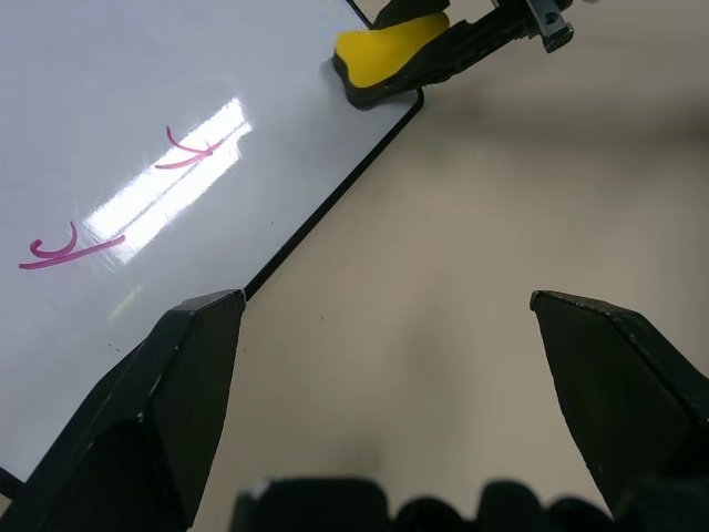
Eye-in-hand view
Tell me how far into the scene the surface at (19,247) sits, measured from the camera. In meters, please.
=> Its depth is about 0.145 m.
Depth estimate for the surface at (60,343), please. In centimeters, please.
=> That's 14.5 cm.
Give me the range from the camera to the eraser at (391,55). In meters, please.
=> Roughly 0.232 m from the viewpoint.
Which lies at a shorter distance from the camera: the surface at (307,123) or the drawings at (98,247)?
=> The drawings at (98,247) is closest.
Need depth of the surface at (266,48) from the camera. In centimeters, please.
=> 22.1 cm.
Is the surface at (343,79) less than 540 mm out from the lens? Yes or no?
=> yes
